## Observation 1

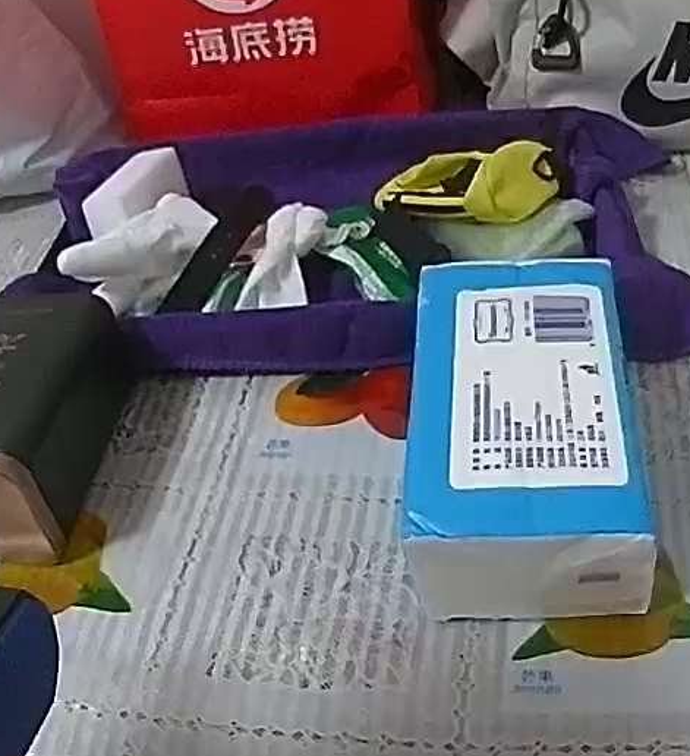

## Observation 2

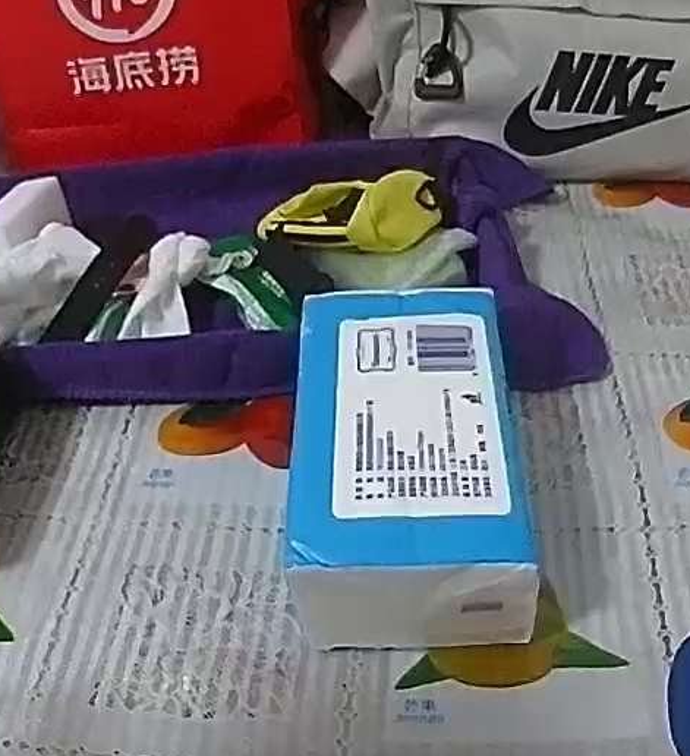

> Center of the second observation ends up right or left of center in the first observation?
Right
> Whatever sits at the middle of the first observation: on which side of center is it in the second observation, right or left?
Left
